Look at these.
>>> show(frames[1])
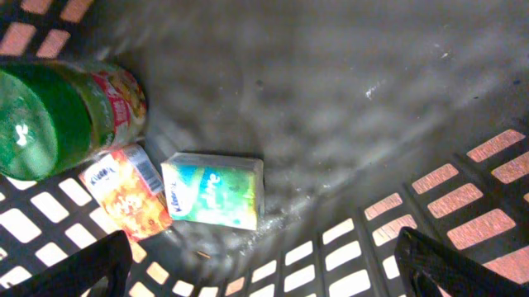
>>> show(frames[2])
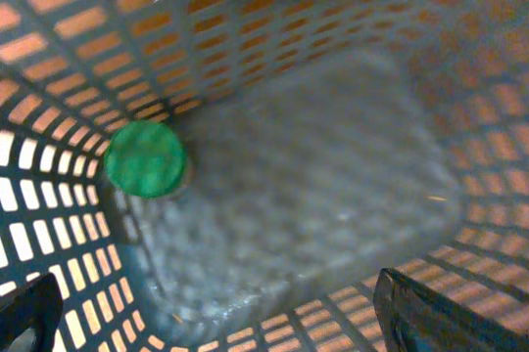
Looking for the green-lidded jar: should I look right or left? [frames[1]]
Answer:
left
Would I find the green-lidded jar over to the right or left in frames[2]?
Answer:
left
